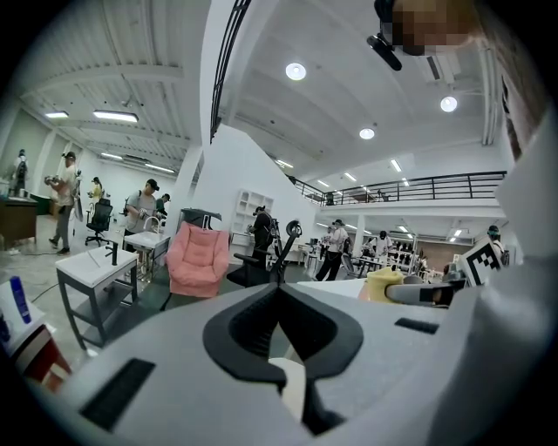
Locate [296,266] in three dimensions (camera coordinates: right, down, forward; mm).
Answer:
(636, 1608, 4205)

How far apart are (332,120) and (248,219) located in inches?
220.63

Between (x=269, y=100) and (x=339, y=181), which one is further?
(x=339, y=181)

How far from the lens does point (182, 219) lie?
1.887 meters

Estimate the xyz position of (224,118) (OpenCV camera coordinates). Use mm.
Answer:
(-2257, -4259, 4505)

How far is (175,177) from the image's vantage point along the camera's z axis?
4294 mm

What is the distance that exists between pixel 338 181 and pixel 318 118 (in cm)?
447.0

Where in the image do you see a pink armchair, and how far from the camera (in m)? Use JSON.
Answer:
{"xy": [198, 259], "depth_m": 1.387}

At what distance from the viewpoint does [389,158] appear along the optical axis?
5042 millimetres

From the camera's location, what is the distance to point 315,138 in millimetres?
6186

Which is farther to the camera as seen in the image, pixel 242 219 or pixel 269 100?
pixel 269 100

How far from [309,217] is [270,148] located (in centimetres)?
548.0

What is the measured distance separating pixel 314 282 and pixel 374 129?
22.280ft

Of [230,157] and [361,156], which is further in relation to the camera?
[361,156]

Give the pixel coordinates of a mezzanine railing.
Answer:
(436,186)

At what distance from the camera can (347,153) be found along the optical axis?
20.261 feet

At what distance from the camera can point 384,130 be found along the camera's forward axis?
4.000m

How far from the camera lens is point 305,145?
690.7 centimetres

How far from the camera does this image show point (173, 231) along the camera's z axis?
201.8cm
